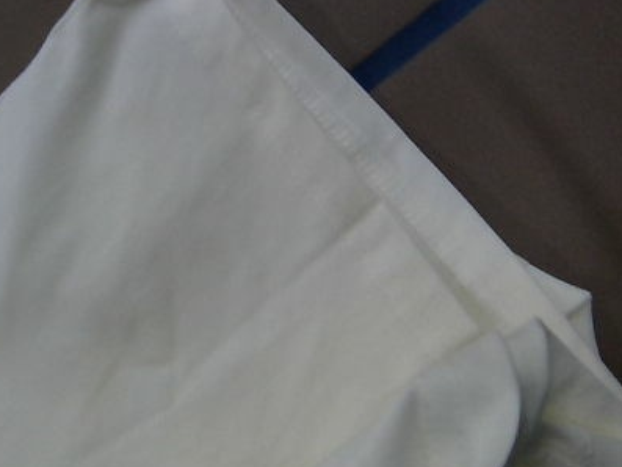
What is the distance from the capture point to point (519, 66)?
240 mm

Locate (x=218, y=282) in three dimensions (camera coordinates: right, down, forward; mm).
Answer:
(-33, 18, 257)

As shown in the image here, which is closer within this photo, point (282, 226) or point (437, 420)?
point (437, 420)

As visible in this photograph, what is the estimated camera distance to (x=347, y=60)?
0.247 metres

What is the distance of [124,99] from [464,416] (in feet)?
0.521

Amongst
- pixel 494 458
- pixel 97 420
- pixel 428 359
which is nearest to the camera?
pixel 494 458

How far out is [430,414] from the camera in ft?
0.547

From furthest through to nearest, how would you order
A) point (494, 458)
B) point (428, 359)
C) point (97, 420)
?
point (97, 420), point (428, 359), point (494, 458)

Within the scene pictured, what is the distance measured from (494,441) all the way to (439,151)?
0.108 metres

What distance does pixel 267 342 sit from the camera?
10.08 inches

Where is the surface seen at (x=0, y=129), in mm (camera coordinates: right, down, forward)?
(-116, -39, 262)

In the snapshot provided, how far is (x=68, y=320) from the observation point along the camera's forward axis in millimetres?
264

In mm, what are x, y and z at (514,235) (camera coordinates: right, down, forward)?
(67, 1, 246)

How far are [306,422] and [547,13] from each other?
158 millimetres

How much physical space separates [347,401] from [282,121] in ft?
0.322

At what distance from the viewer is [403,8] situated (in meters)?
0.243

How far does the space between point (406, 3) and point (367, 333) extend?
11.1cm

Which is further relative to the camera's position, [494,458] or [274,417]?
[274,417]

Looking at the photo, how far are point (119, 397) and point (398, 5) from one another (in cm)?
17.2

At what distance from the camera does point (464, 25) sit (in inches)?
9.47

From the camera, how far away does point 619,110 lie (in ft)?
0.778

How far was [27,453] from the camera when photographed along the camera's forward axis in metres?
0.275

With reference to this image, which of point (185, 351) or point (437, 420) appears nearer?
point (437, 420)
